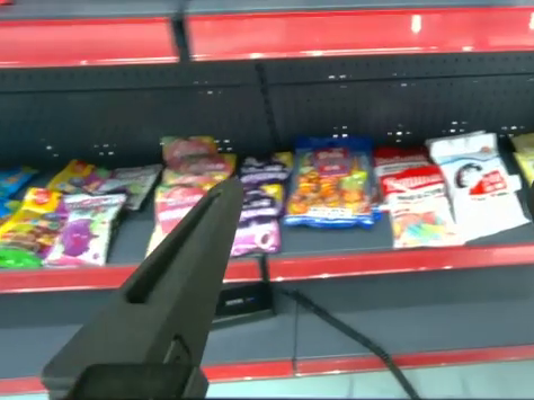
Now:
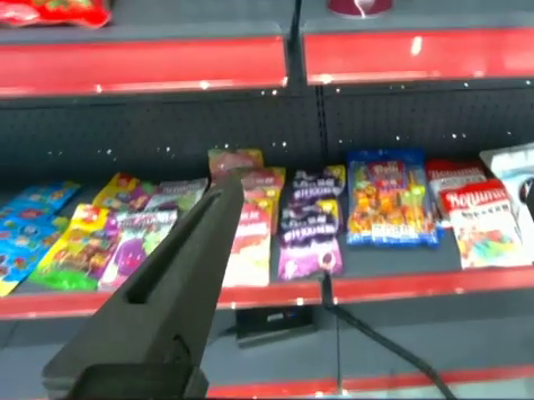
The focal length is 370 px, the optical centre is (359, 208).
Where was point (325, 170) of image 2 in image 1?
[272, 157]
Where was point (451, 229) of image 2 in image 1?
[387, 211]
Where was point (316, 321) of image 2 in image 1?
[275, 306]
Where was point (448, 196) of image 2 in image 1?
[387, 181]
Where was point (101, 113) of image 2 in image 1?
[52, 99]
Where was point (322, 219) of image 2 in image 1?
[265, 202]
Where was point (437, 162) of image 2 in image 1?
[384, 150]
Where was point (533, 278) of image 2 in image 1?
[467, 259]
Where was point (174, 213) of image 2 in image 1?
[122, 196]
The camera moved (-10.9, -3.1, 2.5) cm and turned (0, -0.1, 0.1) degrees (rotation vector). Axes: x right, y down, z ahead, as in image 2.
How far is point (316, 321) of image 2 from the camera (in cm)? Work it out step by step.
In image 1: (275, 306)
Lens distortion: small
Without the rotation = (275, 306) rotated by (0, 0.1, -0.1) degrees = (276, 306)
Disparity in x = 276 - 316 = -40 px
Pixels from centre = 276 - 359 = -83 px
Depth = (focal length · move right - pixels from centre · move ahead) / disparity = (370 · (-10.9) - (-83) · 2.5) / (-40) = (-4033 - (-207.5)) / (-40) = -3825.5 / (-40) = 95.6 cm
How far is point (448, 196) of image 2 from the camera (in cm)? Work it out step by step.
In image 1: (387, 181)
Lens distortion: small
Without the rotation = (387, 181) rotated by (0, 0.1, -0.1) degrees = (388, 181)
Disparity in x = 388 - 448 = -60 px
Pixels from centre = 388 - 359 = 29 px
Depth = (focal length · move right - pixels from centre · move ahead) / disparity = (370 · (-10.9) - 29 · 2.5) / (-60) = (-4033 - 72.5) / (-60) = -4105.5 / (-60) = 68.4 cm
